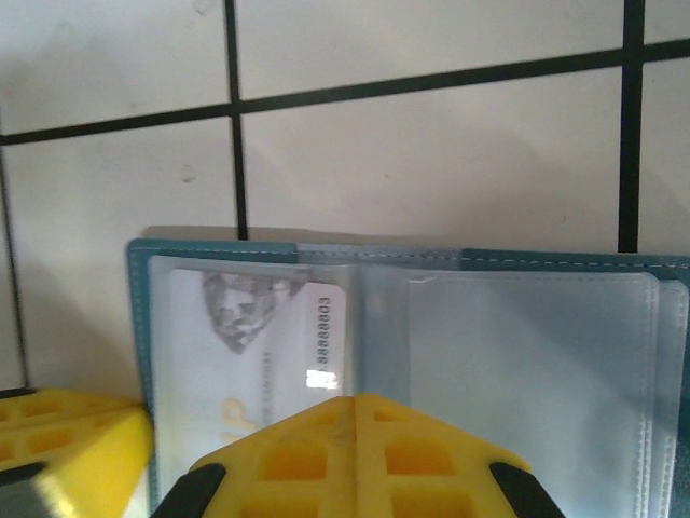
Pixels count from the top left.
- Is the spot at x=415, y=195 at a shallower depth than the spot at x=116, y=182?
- yes
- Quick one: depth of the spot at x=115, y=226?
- about 5.6 inches
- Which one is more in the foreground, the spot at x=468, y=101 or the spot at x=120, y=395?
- the spot at x=468, y=101
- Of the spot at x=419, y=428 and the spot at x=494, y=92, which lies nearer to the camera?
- the spot at x=419, y=428
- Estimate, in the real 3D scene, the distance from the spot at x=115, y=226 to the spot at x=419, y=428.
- about 4.7 inches
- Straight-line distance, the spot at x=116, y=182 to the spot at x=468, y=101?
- about 4.4 inches
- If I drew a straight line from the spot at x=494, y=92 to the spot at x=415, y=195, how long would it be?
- about 1.2 inches
